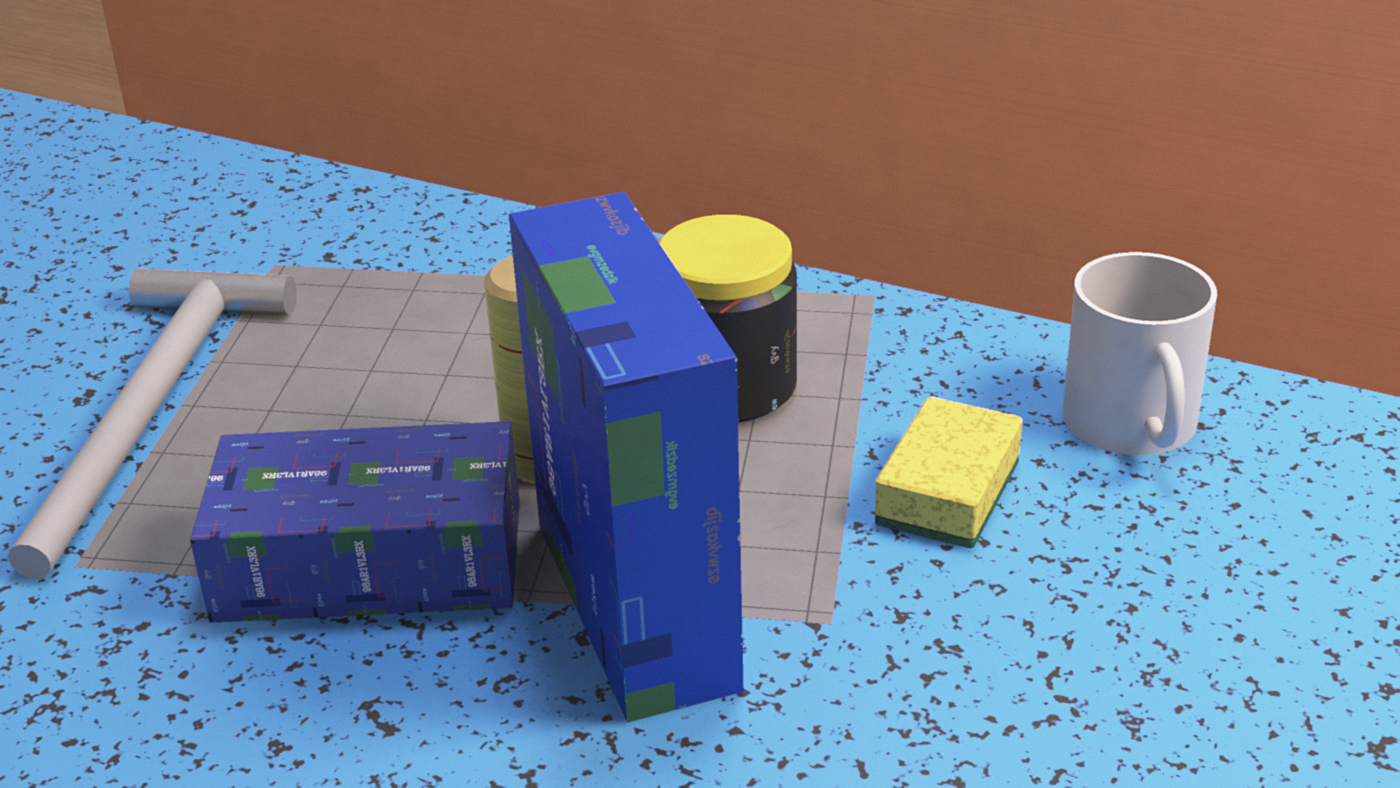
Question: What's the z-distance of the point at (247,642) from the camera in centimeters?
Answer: Looks like 99.5 cm.

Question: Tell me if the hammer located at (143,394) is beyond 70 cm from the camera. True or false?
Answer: True.

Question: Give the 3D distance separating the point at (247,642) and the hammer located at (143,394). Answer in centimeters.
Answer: Best guess: 23.2 cm.

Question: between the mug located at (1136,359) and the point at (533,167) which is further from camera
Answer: The point at (533,167).

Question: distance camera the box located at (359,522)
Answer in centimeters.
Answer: 98.2 cm or so.

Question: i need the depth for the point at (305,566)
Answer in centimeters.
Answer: Roughly 98.8 cm from the viewpoint.

